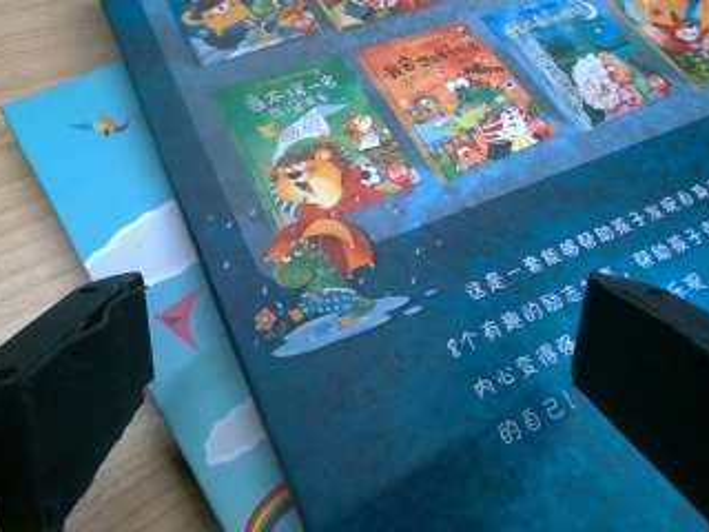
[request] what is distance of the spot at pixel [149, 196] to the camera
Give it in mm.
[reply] 125 millimeters
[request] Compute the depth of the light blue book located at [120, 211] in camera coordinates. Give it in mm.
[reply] 122 millimeters
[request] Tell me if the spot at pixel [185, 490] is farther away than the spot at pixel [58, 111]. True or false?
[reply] False
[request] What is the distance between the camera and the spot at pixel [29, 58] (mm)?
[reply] 159 millimeters
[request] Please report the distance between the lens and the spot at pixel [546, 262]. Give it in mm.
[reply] 120 millimeters
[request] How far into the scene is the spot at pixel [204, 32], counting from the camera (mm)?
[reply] 142 millimeters
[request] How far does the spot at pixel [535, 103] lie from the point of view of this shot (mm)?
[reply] 144 millimeters
